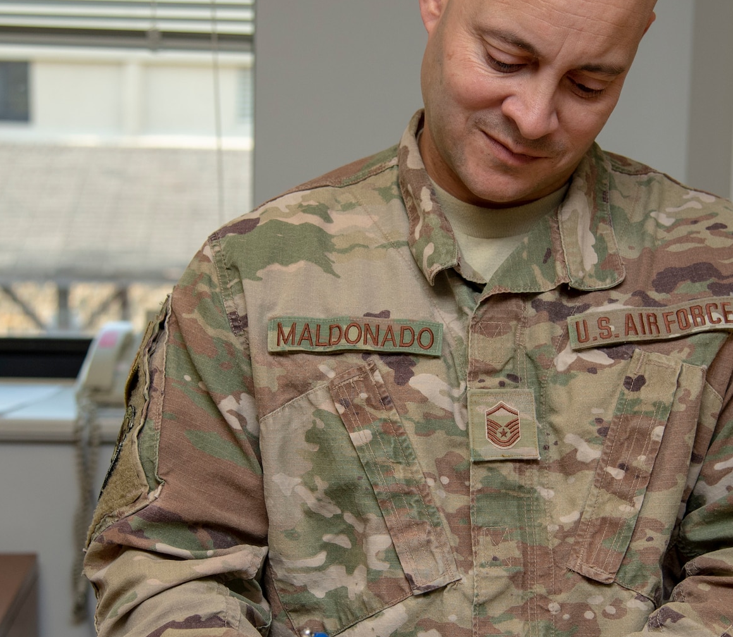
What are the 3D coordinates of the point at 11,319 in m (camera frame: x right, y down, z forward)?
(-0.77, 0.00, 2.35)

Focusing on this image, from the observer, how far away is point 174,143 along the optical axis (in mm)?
2392

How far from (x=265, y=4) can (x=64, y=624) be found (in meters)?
1.19

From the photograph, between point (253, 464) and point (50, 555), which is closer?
point (253, 464)

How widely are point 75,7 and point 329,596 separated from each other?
1.53 meters

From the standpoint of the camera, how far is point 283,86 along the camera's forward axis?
198cm

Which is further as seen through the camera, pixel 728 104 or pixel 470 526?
pixel 728 104

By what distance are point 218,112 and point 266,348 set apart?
1290 mm

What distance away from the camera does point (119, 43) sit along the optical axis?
2.18 meters

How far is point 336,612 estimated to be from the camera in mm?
1002

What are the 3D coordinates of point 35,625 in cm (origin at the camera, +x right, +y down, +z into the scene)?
(-61, 57, 198)

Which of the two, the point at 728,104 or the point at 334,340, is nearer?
the point at 334,340

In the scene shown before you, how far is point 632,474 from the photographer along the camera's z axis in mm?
1003

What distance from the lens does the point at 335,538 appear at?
1005 mm

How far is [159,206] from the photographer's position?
2.38 m

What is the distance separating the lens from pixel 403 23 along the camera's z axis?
1991 millimetres

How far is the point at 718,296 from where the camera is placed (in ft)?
3.42

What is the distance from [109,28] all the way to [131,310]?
0.59 meters

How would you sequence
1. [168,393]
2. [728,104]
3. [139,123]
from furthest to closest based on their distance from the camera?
[139,123], [728,104], [168,393]

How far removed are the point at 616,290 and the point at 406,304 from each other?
195 mm

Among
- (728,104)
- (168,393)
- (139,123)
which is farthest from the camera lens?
(139,123)

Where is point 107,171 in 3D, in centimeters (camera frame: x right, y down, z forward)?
(-56, -32, 238)

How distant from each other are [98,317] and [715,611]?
5.65 feet
